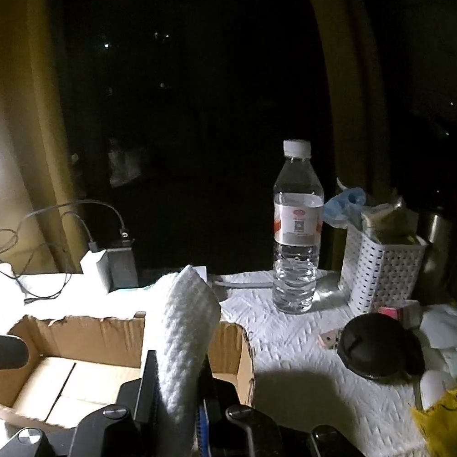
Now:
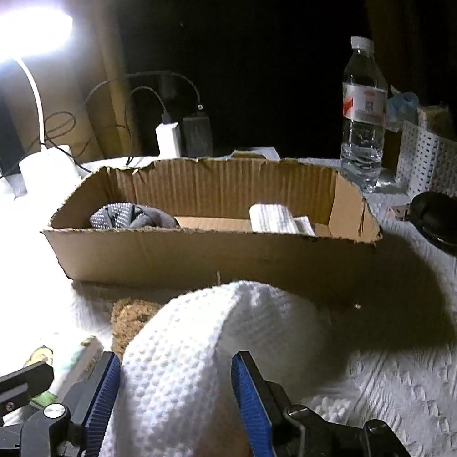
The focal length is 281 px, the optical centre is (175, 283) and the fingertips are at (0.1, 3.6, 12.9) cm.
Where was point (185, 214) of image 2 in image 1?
[98, 361]
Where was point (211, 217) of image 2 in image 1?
[120, 366]
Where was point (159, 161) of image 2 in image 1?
[70, 316]
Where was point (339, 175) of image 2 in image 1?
[246, 330]
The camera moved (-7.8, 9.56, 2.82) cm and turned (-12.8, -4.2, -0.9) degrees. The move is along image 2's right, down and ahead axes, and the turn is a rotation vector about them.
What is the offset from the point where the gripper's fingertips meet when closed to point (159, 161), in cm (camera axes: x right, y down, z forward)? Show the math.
Match in image 1: (70, 316)
Lens distortion: too large to triangulate
Depth by eye ≈ 27.5 cm
Right of the camera ≈ -1.7 cm
Down from the camera ≈ -12.8 cm
From the fingertips = (right, down, depth) - fingertips = (-1.7, -12.8, 27.5) - (0.1, 3.6, 12.9) = (-1.8, -16.4, 14.6) cm
Between the fingers? no
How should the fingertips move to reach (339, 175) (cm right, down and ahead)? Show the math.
Match in image 1: (246, 330)
Lens distortion: too large to triangulate
Depth by eye ≈ 22.6 cm
Right of the camera ≈ 16.0 cm
Down from the camera ≈ -10.5 cm
From the fingertips = (right, down, depth) - fingertips = (16.0, -10.5, 22.6) - (0.1, 3.6, 12.9) = (15.9, -14.1, 9.7) cm
Between the fingers? no
